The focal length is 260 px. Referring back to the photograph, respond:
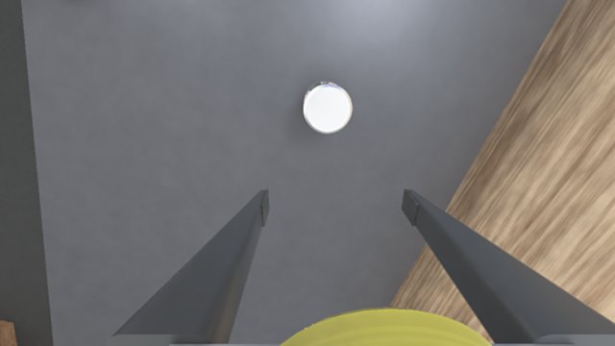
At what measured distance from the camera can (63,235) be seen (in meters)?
0.607

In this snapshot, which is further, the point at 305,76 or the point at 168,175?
the point at 168,175

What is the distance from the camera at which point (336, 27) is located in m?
0.447

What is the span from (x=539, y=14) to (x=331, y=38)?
1.168 ft

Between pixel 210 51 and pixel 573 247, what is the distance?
2.456 feet

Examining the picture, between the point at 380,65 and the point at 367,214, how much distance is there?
313 millimetres

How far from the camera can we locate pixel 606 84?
19.56 inches

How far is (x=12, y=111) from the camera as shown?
1339 millimetres

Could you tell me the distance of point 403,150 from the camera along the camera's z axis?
1.746 ft

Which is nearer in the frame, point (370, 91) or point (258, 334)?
point (370, 91)

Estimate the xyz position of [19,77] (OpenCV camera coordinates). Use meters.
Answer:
(-1.415, -0.470, 1.276)

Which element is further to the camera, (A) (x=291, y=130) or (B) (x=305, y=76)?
(A) (x=291, y=130)

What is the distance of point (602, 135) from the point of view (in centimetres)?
48.1

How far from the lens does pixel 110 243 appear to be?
24.23 inches

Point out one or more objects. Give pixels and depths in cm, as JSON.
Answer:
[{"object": "can", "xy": [327, 107], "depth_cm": 39.1}]

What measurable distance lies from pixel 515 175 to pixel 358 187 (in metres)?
0.402

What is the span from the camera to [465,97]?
49.3 centimetres

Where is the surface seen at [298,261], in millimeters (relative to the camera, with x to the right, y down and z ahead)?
(-23, 219, 640)
